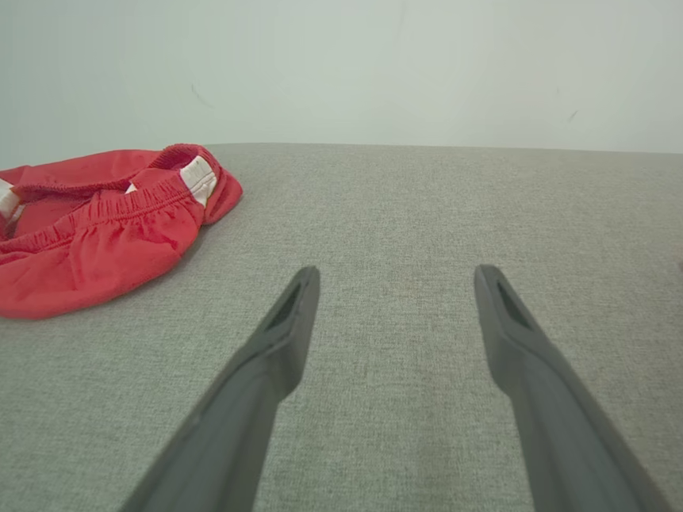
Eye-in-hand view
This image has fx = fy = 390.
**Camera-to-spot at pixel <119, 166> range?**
About 40.2 cm

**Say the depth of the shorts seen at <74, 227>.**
About 28.5 cm

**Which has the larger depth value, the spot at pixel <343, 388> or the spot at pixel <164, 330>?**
The spot at pixel <164, 330>

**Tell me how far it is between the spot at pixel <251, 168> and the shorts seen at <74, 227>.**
About 17.3 cm

